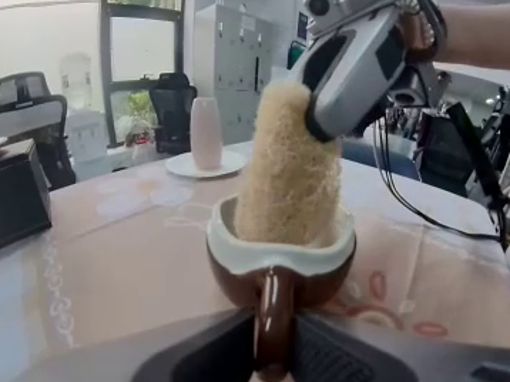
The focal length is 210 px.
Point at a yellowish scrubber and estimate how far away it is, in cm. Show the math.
Pixel: (292, 177)
Opposite edges: (252, 157), (340, 176)
Span in the image = sqrt((340 - 252)^2 + (176 - 157)^2) = 90 px
Real span: about 5.1 cm
Depth = focal length * real span / span in the image = 210 * 5.1 / 90 = 11.9 cm
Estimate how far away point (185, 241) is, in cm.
20.7
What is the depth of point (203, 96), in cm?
212.8
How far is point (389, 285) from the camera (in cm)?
16.8
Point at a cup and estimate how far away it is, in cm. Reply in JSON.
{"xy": [277, 281], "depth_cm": 10.9}
